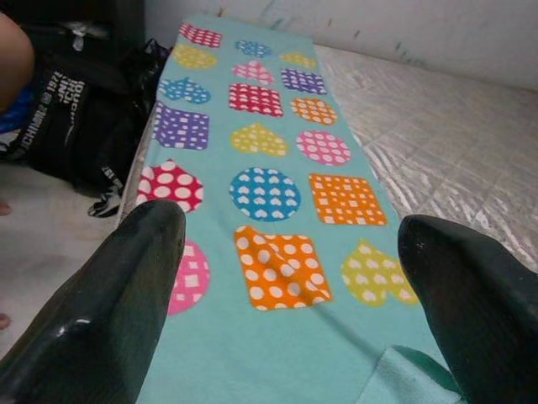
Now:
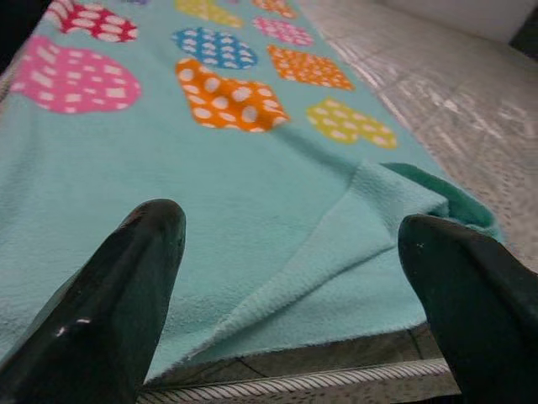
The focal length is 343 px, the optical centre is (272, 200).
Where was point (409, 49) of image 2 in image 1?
[445, 137]
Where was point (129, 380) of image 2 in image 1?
on the gripper
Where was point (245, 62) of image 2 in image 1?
[290, 207]
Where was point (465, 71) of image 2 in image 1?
[502, 158]
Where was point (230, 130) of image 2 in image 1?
[279, 309]
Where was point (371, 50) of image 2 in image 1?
[406, 151]
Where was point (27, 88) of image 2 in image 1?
hidden
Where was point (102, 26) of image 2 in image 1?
[176, 192]
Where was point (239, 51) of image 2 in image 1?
[285, 192]
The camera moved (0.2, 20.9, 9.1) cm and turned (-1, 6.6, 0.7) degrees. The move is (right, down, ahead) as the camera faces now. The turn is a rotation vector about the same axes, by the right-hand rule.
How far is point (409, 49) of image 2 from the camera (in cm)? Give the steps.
Same point in image 1: (445, 137)
Lens distortion: small
Corrected for the turn = (445, 137) rotated by (1, -6.6, -0.7) degrees = (398, 132)
Parallax in y = 132 - 49 = 83 px
Pixels from centre = 132 - 200 = -68 px
Depth = (focal length * move down - pixels from centre * move ahead) / parallax = (343 * 20.9 - (-68) * 9.1) / 83 = (7168.7 - (-618.8)) / 83 = 7787.5 / 83 = 93.8 cm
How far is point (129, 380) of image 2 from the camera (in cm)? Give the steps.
Same point in image 1: it moves with the camera, so can't triangulate
Depth: about 6.8 cm
